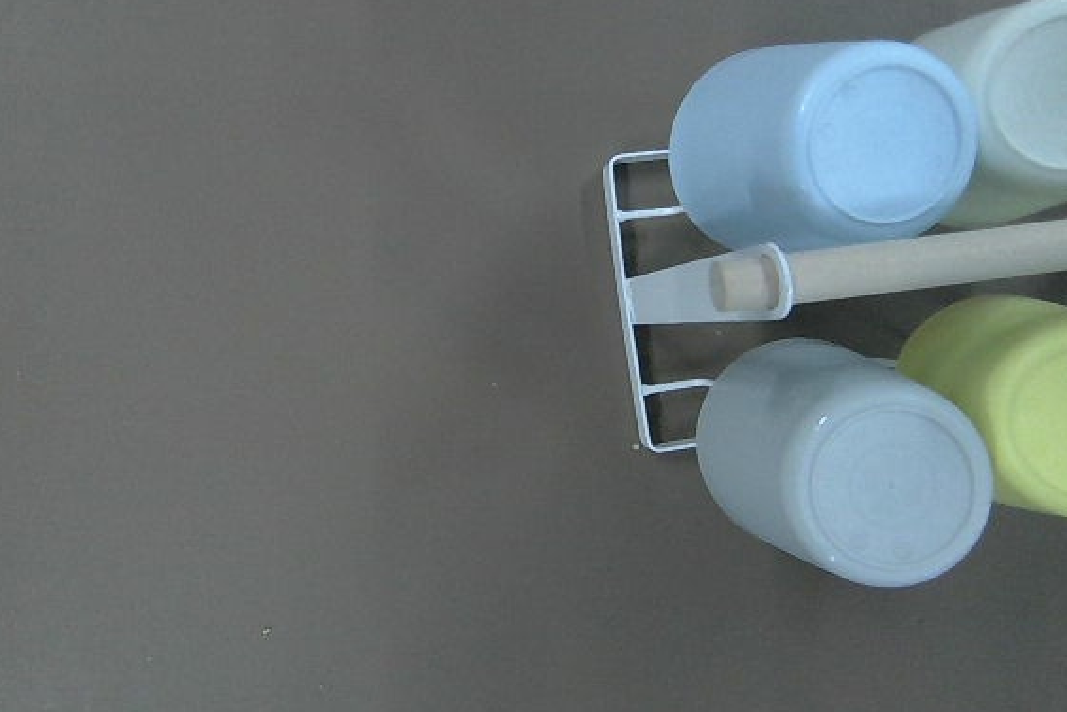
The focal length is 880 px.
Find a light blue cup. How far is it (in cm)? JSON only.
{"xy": [822, 144], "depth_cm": 24.2}
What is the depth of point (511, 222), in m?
0.40
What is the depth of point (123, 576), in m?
0.38
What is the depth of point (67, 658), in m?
0.38
